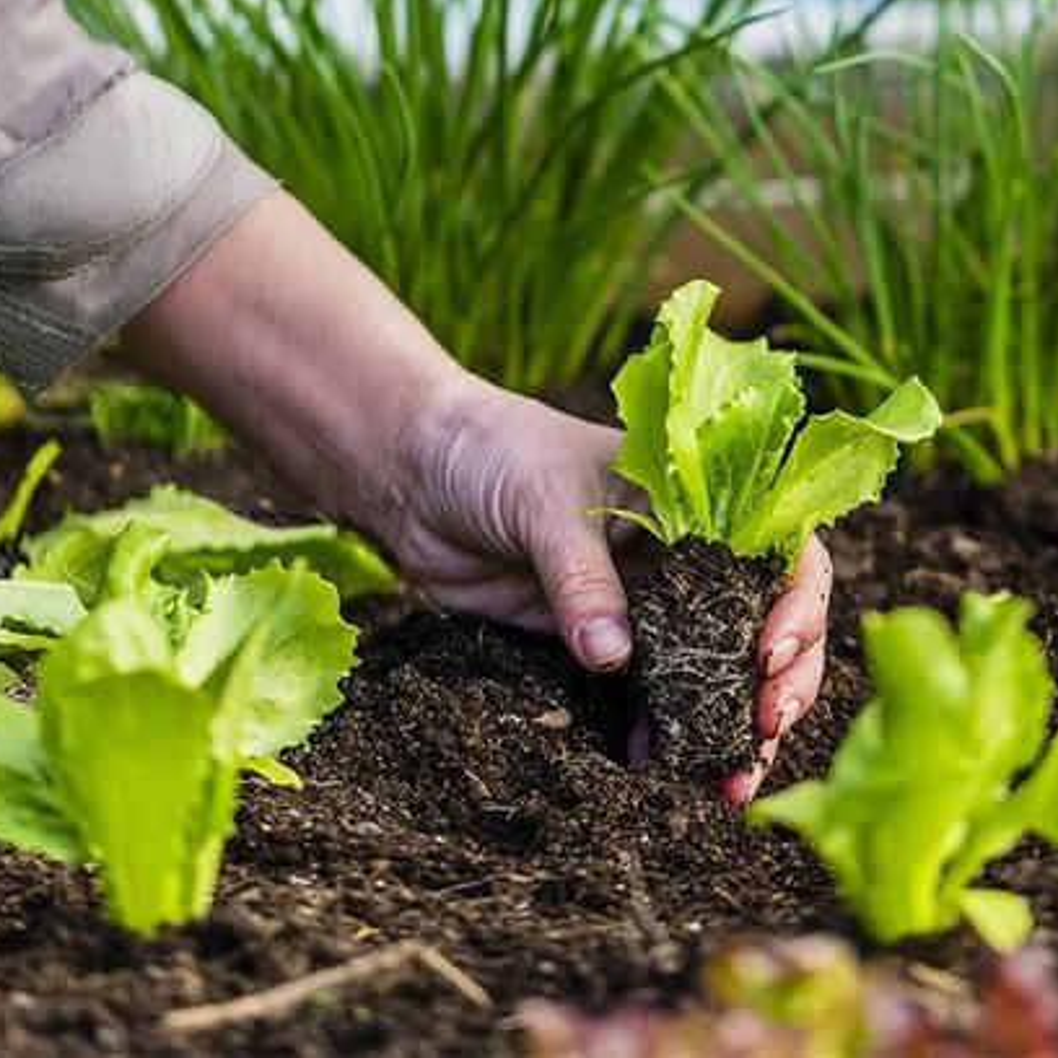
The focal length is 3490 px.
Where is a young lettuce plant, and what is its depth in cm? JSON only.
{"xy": [732, 514], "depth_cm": 103.4}
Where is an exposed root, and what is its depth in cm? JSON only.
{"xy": [704, 657], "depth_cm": 101.8}
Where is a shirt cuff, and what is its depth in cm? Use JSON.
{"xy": [84, 221], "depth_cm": 109.7}
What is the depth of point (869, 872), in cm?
85.3
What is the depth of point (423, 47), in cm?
135.0
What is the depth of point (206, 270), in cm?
112.1
